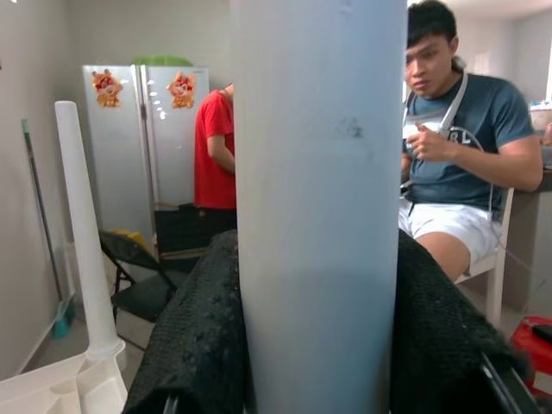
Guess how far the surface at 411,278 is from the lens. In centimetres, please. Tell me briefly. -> I'd estimate 7 centimeters.
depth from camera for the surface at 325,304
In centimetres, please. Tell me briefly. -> Maybe 6 centimeters.
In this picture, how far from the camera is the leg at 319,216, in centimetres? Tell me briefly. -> Roughly 6 centimeters.
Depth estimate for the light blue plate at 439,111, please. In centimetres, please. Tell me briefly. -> The camera can't see the light blue plate from here.
